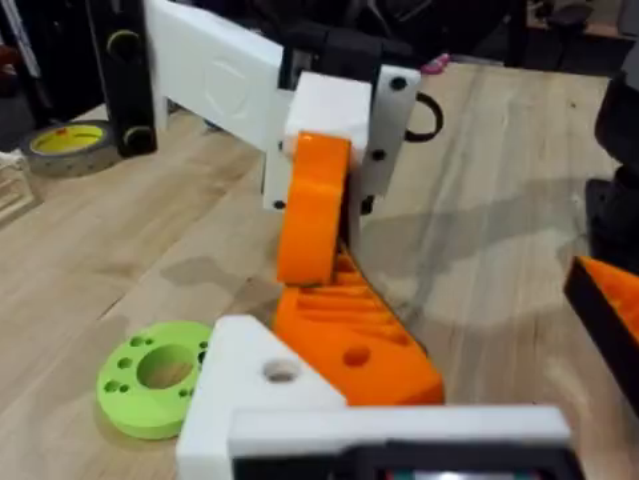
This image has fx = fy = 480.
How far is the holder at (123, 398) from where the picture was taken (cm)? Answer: 31.8 cm
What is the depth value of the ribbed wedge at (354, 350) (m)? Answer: 0.147 m
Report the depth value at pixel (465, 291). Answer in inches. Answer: 16.1 in
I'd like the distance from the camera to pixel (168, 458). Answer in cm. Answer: 30.4 cm
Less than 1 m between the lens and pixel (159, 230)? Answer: yes
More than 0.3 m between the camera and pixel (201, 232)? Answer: yes
